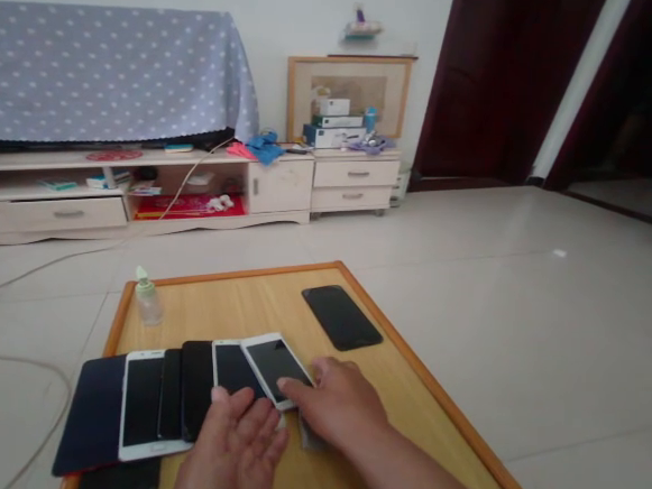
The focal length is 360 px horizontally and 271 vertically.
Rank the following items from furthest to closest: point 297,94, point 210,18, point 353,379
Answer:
1. point 297,94
2. point 210,18
3. point 353,379

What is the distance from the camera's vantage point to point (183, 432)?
1.402ft

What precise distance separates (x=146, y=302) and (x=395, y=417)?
0.396 meters

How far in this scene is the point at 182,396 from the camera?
1.517ft

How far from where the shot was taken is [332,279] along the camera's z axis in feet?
2.407

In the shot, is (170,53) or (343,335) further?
(170,53)

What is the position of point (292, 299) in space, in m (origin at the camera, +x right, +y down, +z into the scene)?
(-0.065, 0.124, 0.675)

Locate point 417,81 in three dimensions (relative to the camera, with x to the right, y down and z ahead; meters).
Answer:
(0.524, -1.240, 1.940)

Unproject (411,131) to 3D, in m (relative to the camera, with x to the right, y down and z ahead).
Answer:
(0.527, -0.946, 2.175)

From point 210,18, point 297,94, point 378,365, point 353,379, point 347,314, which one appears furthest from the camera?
point 297,94

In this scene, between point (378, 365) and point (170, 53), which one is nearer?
point (378, 365)

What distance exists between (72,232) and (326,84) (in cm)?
166.5

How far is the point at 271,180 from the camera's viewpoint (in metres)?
1.646

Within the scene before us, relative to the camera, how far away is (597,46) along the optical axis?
2065 millimetres

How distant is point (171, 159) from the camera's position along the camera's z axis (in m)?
1.533

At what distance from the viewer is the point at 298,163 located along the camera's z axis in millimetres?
1652

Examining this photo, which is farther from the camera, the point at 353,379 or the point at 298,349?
the point at 298,349

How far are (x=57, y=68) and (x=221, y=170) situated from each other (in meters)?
0.931

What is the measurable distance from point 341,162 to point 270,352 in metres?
1.407

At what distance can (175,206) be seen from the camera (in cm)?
178.0

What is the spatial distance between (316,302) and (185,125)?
4.423ft

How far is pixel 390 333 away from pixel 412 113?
1.982 m

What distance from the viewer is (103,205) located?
1.531 metres
